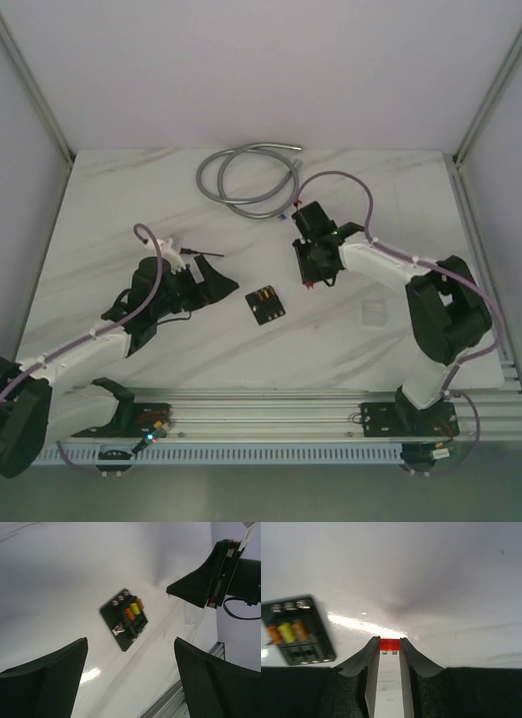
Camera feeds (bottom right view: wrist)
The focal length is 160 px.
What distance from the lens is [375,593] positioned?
0.543 ft

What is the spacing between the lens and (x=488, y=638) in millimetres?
180

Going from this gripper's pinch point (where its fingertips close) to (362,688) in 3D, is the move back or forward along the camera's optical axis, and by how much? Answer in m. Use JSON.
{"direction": "back", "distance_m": 0.097}

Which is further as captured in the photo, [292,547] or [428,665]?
[292,547]

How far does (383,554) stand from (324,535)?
56 millimetres

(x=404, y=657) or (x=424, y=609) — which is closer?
(x=404, y=657)

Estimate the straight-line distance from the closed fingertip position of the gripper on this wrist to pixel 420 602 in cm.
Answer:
5.4

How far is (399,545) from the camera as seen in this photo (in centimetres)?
14.4

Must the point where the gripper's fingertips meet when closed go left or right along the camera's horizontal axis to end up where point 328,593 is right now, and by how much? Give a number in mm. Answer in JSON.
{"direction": "left", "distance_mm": 63}

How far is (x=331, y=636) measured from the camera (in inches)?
7.60

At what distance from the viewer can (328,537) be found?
0.475ft

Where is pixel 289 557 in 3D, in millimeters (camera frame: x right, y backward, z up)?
(-101, -155, 62)

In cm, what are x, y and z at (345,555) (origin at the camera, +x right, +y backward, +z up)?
(-4.5, -15.1, 6.2)

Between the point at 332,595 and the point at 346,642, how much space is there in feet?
0.19

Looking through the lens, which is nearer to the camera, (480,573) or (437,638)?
(480,573)

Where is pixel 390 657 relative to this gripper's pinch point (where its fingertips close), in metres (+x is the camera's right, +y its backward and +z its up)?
(0.003, -0.052, -0.027)

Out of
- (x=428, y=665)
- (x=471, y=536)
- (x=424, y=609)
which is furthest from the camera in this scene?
(x=424, y=609)

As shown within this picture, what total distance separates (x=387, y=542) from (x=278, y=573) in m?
0.12

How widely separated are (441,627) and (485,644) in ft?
0.19

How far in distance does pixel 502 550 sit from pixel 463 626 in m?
0.08

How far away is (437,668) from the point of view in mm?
75

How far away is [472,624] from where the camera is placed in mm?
174

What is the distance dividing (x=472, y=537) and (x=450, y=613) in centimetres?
7.3

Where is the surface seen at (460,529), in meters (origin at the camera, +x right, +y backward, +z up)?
(0.057, -0.135, 0.078)

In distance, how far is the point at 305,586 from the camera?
6.57 inches

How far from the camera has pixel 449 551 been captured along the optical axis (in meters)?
0.14

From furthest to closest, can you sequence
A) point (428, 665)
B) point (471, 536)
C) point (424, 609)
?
1. point (424, 609)
2. point (471, 536)
3. point (428, 665)
